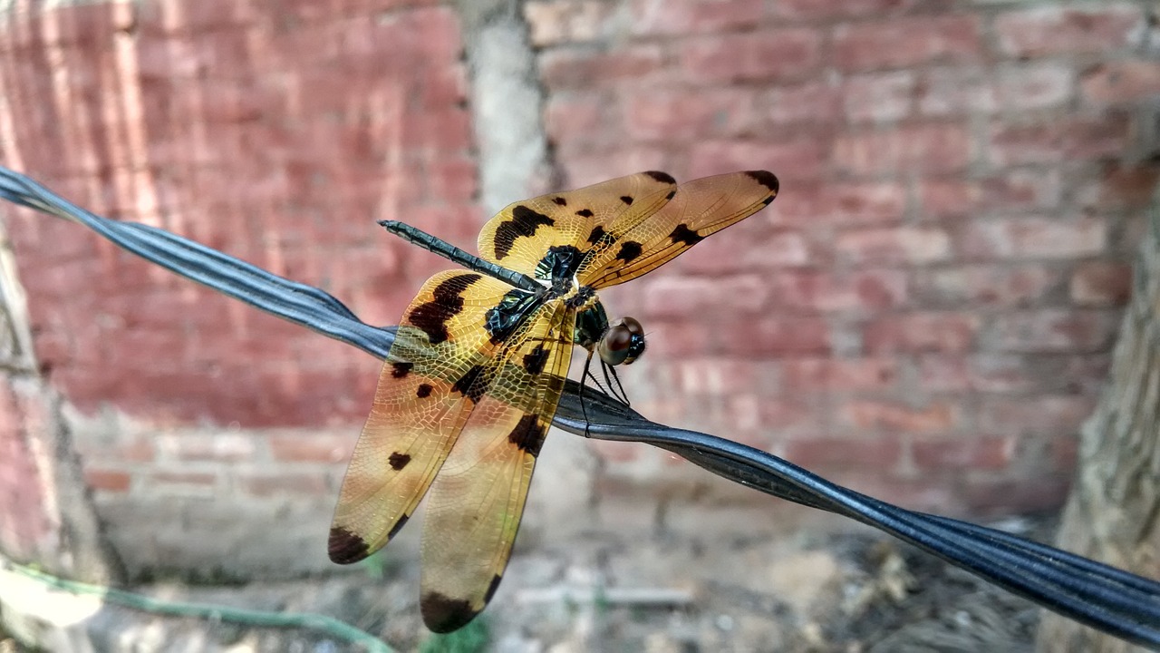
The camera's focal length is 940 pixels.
Question: camera to the red brick located at 1031,238 distance pls
(in m)
Answer: 1.38 meters

Question: How long is the red brick located at 1031,238? (in m)
Answer: 0.22 meters

